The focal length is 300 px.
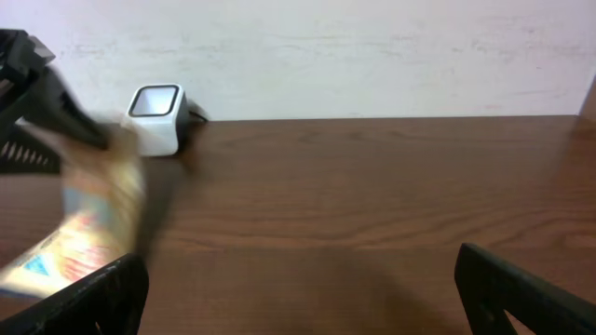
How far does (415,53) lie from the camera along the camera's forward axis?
1.826 ft

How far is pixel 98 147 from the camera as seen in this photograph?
0.885 feet

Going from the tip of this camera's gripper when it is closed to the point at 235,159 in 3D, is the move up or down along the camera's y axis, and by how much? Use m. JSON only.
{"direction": "up", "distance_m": 0.046}

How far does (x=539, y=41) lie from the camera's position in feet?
1.787

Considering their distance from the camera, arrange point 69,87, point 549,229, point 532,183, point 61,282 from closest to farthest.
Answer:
point 61,282 → point 549,229 → point 532,183 → point 69,87

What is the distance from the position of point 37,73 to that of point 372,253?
0.332 metres

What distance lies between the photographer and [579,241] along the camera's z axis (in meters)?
0.324

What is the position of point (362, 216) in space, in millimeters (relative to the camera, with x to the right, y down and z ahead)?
(81, 61, 365)

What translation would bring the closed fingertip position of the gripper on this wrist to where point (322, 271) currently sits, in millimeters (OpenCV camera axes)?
(27, 69, 203)

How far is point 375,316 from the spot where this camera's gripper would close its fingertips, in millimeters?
199

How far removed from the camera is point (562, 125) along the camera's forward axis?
57.3 cm

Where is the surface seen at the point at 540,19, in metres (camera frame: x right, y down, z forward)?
(0.431, -0.259, 0.526)

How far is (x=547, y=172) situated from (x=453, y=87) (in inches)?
9.03

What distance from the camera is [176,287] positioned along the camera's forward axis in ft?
0.942

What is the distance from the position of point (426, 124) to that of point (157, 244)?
508mm

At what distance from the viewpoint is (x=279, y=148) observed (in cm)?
51.7

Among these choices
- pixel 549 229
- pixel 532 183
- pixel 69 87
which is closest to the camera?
pixel 549 229

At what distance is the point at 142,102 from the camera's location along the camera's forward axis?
0.511 m

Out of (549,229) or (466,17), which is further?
(466,17)

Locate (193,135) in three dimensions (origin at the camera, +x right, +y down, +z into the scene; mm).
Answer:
(-193, -58, 571)

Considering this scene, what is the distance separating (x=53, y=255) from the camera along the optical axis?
10.13 inches

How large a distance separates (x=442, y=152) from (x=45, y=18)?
0.724 meters

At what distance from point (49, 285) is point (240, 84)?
1.422 feet

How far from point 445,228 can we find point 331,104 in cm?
34.1

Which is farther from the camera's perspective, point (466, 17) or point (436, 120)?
point (436, 120)

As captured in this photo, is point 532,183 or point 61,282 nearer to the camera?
point 61,282

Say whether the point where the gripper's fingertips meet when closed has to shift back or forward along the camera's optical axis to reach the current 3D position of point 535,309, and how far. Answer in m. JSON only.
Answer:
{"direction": "back", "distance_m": 0.030}
